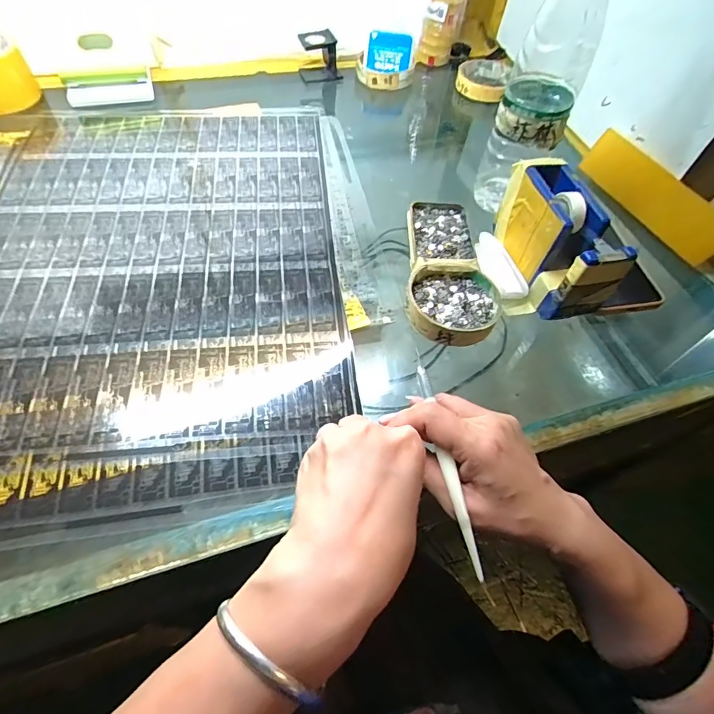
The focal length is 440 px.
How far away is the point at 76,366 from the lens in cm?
33.5

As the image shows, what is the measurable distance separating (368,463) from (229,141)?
0.45 m

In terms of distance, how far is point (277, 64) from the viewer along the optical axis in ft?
2.07

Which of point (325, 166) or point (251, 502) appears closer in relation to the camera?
point (251, 502)

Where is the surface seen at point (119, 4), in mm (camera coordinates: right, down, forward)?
(-375, -556, 691)

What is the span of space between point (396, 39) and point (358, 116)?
0.389 feet

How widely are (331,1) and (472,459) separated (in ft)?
2.56

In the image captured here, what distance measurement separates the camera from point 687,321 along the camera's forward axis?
20.32 inches

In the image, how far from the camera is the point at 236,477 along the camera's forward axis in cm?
29.8

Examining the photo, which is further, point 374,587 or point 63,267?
point 63,267

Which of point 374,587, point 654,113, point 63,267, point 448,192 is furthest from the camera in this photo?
point 448,192

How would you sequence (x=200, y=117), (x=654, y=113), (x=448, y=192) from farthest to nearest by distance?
(x=448, y=192) → (x=200, y=117) → (x=654, y=113)

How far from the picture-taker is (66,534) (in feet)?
0.90

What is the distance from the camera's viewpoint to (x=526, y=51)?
386mm

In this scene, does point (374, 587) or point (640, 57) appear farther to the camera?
point (640, 57)

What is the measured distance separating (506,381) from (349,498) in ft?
1.60

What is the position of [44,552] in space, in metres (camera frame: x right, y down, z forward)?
(-0.192, 0.120, 0.269)

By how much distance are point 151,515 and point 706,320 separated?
0.58m

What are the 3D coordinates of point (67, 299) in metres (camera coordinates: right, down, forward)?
(-0.244, -0.049, 0.370)

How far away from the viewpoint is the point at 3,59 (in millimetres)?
512

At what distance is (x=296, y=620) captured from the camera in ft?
0.59

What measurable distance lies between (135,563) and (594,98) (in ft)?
2.36

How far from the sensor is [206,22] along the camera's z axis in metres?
0.72
